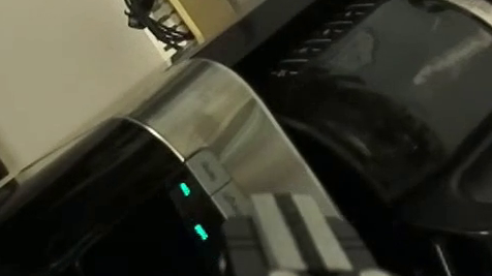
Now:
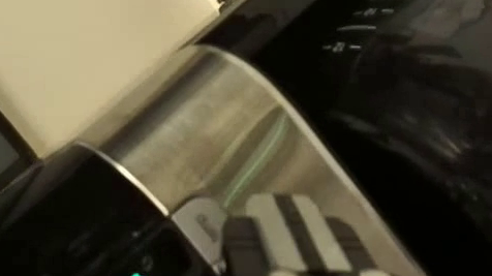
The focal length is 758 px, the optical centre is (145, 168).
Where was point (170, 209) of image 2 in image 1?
[185, 157]
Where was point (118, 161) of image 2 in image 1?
[148, 125]
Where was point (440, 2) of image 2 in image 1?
[349, 48]
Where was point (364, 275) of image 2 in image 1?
on the gripper
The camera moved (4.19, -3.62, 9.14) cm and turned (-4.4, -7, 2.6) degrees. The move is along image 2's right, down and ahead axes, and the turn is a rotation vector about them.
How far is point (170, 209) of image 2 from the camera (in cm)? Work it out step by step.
Match in image 1: (185, 157)
Lens distortion: small
Corrected for the turn = (185, 157) rotated by (4.4, 7, -2.6) degrees = (277, 94)
Parallax in y = 94 - 209 = -115 px
Pixels from centre = 94 - 168 = -74 px
Depth = (focal length * move down - pixels from centre * move ahead) / parallax = (758 * (-3.62) - (-74) * 9.14) / (-115) = (-2743.96 - (-676.36)) / (-115) = -2067.6 / (-115) = 18.0 cm
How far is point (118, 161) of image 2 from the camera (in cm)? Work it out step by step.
Match in image 1: (148, 125)
Lens distortion: small
Corrected for the turn = (148, 125) rotated by (4.4, 7, -2.6) degrees = (238, 63)
Parallax in x = 238 - 118 = 120 px
Pixels from centre = 238 - 145 = 93 px
Depth = (focal length * move right - pixels from centre * move ahead) / parallax = (758 * 4.19 - 93 * 9.14) / 120 = (3176.02 - 850.02) / 120 = 2326 / 120 = 19.4 cm
